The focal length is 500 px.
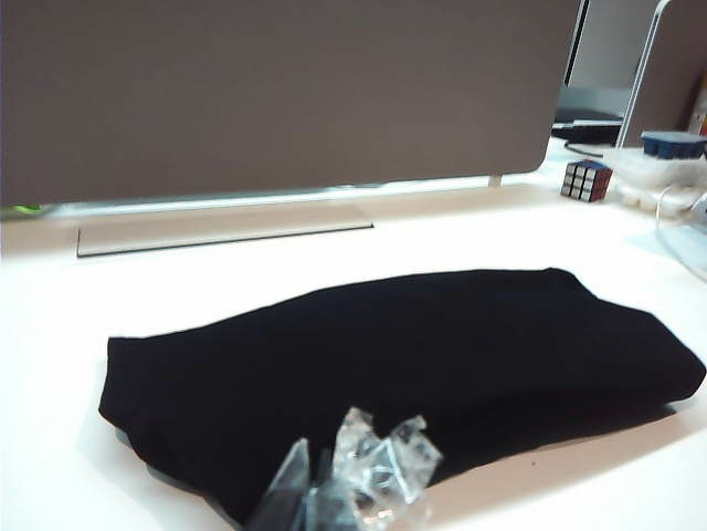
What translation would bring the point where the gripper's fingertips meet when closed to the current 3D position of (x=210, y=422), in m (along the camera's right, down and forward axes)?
(-0.088, 0.061, 0.226)

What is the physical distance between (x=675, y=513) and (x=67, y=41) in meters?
0.718

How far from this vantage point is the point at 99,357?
41.0 cm

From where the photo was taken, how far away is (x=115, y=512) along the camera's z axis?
0.287 meters

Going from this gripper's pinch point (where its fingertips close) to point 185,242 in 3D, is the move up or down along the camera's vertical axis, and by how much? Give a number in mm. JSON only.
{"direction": "up", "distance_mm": 68}

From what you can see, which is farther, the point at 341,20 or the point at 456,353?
the point at 341,20

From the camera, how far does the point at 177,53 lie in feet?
2.035

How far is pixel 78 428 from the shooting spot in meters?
0.342

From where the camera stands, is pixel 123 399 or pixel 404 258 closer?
pixel 123 399

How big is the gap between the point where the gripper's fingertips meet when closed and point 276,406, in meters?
0.256

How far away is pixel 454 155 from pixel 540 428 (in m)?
0.594

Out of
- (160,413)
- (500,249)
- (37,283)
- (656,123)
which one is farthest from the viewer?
(656,123)

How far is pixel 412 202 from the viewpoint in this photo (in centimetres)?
82.7

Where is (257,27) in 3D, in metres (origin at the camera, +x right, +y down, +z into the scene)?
(-0.134, -0.306, 0.644)

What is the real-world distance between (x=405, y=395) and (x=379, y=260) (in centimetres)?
27.2

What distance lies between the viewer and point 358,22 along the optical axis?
0.692 meters

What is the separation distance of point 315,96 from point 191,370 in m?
0.468

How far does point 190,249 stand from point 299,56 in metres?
0.300

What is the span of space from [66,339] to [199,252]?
0.637ft

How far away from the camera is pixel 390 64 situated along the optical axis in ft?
2.426

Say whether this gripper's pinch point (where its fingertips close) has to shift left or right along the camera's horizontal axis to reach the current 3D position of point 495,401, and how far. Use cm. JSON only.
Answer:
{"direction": "right", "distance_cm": 10.5}

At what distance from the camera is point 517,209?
83.7cm

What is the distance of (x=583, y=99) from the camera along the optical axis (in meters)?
1.500

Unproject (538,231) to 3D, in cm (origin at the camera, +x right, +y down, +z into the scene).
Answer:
(26.2, -5.2, 75.0)

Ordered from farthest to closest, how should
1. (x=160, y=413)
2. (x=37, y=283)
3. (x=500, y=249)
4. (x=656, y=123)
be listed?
(x=656, y=123)
(x=500, y=249)
(x=37, y=283)
(x=160, y=413)

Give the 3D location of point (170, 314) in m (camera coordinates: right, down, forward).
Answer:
(-0.182, 0.045, 0.475)

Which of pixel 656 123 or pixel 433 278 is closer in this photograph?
pixel 433 278
